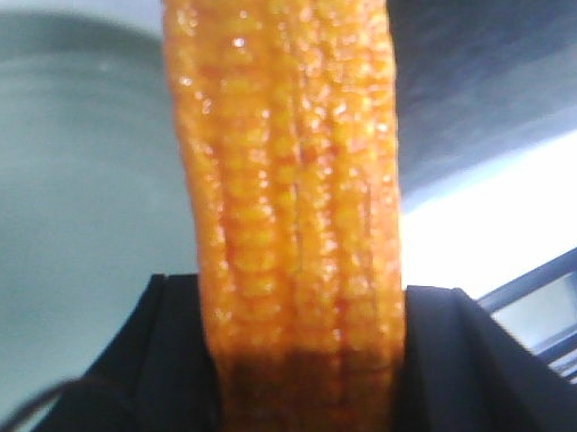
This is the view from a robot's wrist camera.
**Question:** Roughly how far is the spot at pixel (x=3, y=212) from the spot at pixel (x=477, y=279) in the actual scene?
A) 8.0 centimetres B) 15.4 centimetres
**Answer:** B

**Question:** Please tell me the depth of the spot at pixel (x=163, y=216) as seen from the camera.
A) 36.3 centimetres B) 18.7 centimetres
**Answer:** B

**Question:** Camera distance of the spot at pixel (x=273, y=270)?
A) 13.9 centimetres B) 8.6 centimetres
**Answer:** B

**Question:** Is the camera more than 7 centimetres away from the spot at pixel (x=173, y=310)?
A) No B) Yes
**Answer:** B

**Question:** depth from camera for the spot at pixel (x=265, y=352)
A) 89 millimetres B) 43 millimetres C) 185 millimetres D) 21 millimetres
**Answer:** A

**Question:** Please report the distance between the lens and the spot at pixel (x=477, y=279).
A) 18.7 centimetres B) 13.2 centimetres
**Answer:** A

